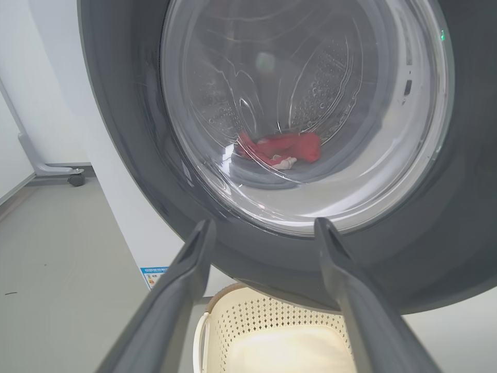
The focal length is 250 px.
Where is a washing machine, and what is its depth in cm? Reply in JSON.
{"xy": [247, 95], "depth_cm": 40.4}
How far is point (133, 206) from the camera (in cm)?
40.3
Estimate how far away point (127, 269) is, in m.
0.64
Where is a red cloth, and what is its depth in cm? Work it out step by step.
Location: (286, 146)
Edges: (236, 151), (320, 150)
Size in the image = √((320 - 236)² + (151 - 150)²) = 84 px
Real size ≈ 14.4 cm
Distance = focal length · real size / size in the image = 250 · 14.4 / 84 = 42.9 cm
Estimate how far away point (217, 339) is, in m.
0.41
